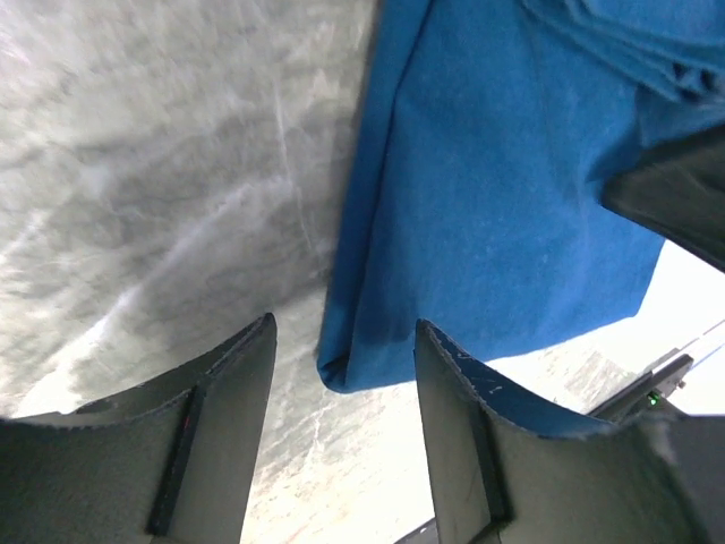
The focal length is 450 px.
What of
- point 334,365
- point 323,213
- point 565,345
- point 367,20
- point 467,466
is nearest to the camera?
point 467,466

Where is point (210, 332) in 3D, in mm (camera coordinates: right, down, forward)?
(-48, 18, 141)

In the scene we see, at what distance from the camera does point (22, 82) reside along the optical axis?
0.280 ft

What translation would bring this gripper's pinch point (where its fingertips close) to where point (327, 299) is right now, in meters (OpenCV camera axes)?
(-0.006, -0.009, 0.008)

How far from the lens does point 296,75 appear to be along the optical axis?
0.369 feet

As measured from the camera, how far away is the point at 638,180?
0.534ft

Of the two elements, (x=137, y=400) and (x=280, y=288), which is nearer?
(x=137, y=400)

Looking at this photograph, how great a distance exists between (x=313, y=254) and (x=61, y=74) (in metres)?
0.08

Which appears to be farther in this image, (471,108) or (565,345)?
(565,345)

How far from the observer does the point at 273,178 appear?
0.12 m

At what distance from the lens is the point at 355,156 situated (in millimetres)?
134

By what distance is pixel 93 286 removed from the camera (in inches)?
4.46

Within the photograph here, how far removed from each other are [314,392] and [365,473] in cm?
9.2

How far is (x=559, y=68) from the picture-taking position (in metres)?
0.14

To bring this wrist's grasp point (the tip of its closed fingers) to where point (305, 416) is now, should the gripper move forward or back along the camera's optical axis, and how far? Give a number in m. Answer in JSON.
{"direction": "forward", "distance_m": 0.041}

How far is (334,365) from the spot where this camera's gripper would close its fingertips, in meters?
0.03

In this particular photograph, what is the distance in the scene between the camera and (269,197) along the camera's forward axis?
127mm

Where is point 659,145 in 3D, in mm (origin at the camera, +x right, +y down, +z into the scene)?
(117, -51, 172)

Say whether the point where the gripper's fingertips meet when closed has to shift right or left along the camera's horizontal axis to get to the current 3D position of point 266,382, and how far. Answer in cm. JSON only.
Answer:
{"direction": "left", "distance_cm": 2.3}

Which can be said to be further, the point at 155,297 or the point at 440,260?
the point at 440,260

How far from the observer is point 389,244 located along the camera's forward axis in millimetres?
144

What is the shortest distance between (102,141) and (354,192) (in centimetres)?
6.8

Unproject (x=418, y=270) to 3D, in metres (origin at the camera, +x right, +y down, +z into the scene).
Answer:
(0.020, -0.002, 0.154)

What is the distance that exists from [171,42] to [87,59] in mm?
17

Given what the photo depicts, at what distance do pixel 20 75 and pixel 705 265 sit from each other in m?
0.47

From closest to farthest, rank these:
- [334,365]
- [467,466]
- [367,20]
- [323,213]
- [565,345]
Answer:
[467,466], [367,20], [323,213], [334,365], [565,345]
